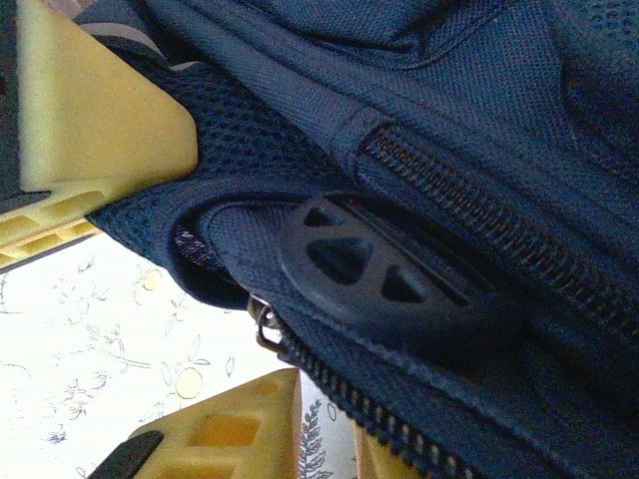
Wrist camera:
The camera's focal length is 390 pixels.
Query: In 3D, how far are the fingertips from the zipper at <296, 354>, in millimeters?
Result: 39
